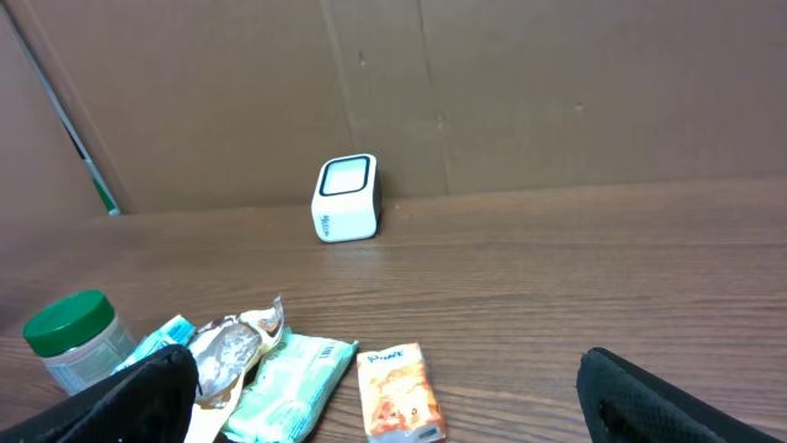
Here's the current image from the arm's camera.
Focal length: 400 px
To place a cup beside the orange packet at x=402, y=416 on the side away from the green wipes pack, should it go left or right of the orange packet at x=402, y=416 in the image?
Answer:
right
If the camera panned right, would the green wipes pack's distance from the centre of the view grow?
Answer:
yes
